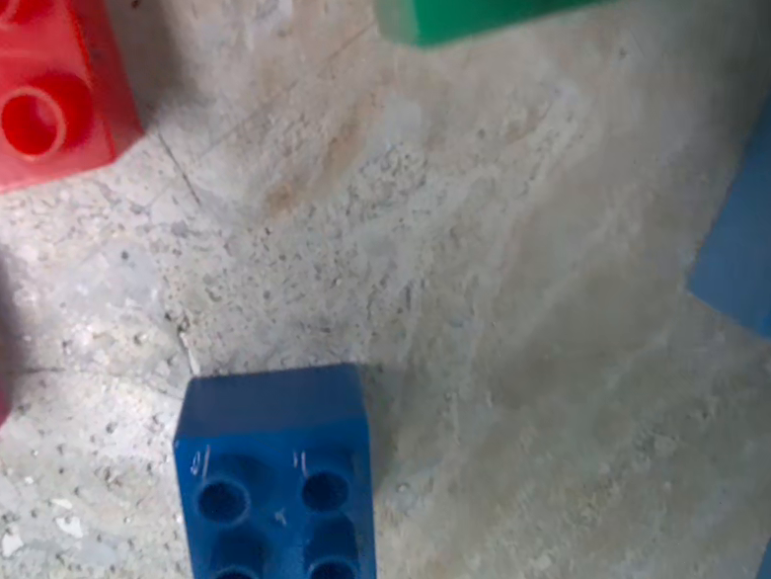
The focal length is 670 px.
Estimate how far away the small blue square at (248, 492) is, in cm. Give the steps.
Actual span ≈ 3.0 cm
Edges: (180, 499), (371, 480)
Span in the image = √((371 − 180)² + (499 − 480)²) = 192 px
Distance = focal length × actual span ÷ span in the image = 670 × 3.0 ÷ 192 = 10.5 cm
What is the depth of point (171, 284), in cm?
11.8
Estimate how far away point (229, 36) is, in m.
0.105
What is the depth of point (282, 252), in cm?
11.7
